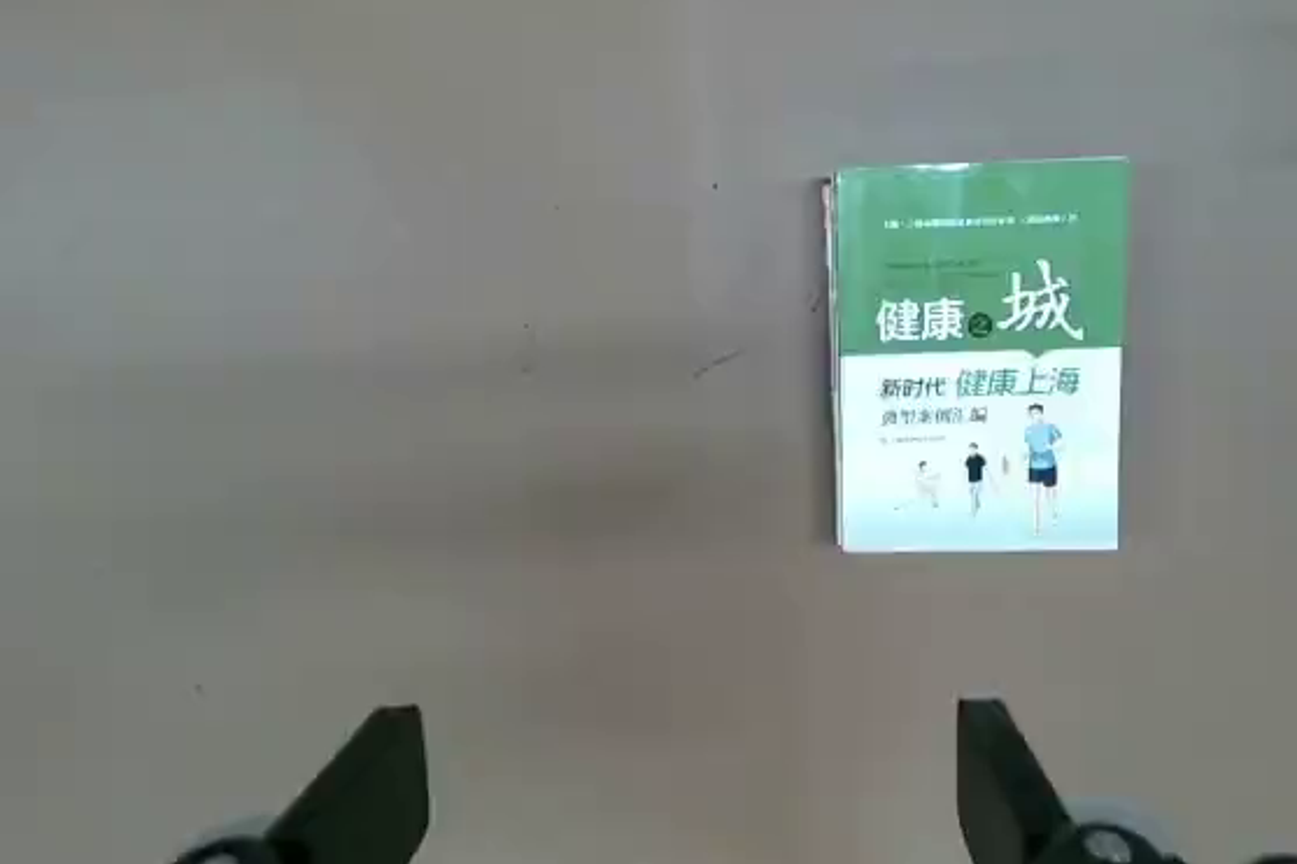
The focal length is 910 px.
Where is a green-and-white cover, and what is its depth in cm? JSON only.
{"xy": [974, 275], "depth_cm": 54.3}
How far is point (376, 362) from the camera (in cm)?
60.6
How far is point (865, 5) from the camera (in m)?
0.560
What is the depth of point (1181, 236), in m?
0.575
